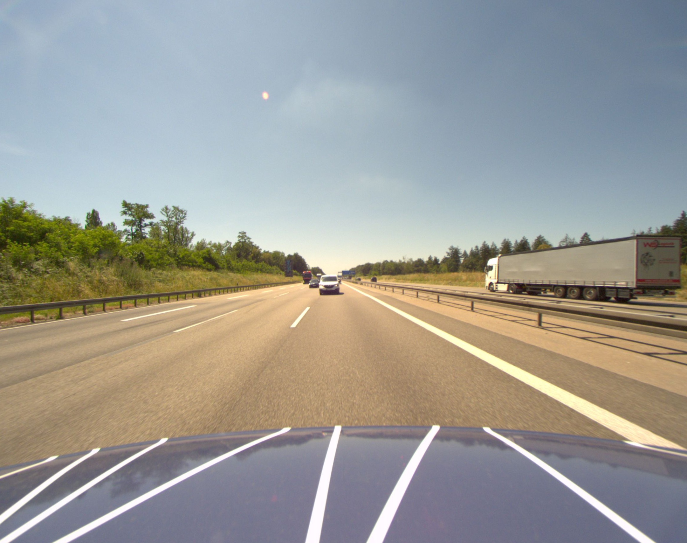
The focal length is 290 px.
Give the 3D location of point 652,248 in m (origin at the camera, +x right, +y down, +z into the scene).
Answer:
(16.59, -1.19, 15.98)

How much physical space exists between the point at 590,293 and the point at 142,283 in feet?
112

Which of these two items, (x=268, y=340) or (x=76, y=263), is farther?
(x=76, y=263)

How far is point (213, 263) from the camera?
5696 cm

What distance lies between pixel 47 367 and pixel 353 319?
26.6 ft

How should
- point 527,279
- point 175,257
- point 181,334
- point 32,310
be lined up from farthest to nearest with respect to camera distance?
point 175,257, point 527,279, point 32,310, point 181,334

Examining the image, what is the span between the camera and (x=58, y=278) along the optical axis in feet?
58.3

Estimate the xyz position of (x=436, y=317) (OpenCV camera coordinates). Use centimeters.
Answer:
(329, 168, 1037)

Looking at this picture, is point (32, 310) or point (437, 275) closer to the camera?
point (32, 310)

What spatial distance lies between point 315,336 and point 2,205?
999 inches

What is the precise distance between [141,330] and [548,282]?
27655mm

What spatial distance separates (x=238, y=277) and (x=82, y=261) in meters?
28.9

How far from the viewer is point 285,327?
978 centimetres

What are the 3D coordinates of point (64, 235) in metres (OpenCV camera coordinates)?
(-25.88, -3.28, 26.37)

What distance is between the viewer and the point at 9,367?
593cm

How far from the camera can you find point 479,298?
420 inches

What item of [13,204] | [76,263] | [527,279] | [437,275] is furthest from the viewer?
[437,275]

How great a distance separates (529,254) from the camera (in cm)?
2584

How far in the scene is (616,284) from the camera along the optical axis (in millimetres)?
17893

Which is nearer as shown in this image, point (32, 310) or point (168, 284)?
point (32, 310)

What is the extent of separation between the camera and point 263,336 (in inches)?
331

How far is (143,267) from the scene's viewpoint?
28.3m

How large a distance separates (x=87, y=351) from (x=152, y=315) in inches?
325
